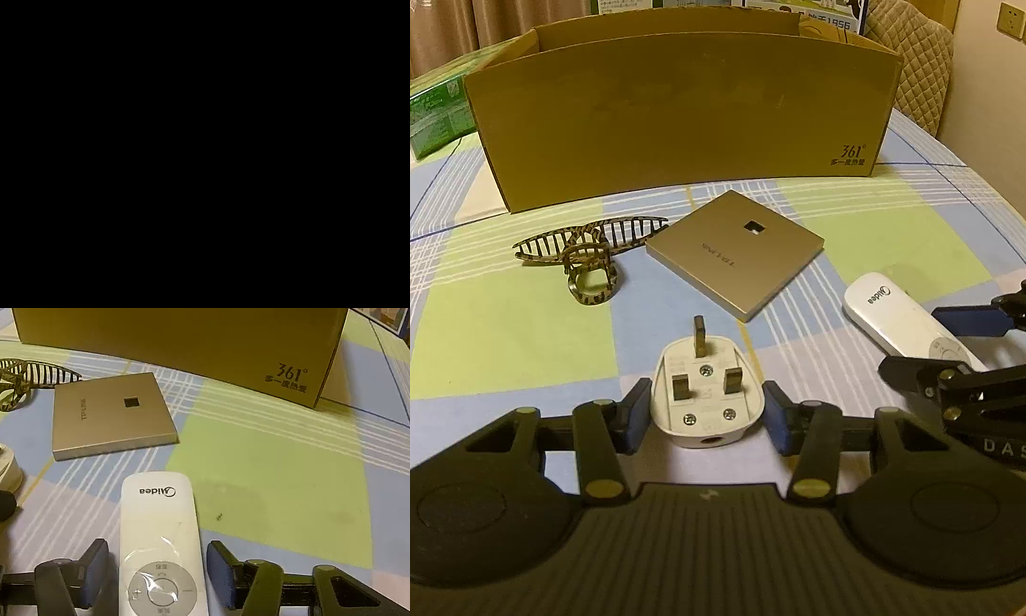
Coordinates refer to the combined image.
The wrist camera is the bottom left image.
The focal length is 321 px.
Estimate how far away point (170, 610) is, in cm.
12.0
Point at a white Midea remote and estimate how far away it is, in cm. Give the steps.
Location: (158, 560)
Opposite edges: (119, 553), (201, 553)
Apparent size = 201 − 119 = 82 px
True size ≈ 3.6 cm
Depth = focal length × true size / apparent size = 321 × 3.6 / 82 = 14.1 cm
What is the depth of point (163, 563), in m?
0.134
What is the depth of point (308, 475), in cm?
20.7
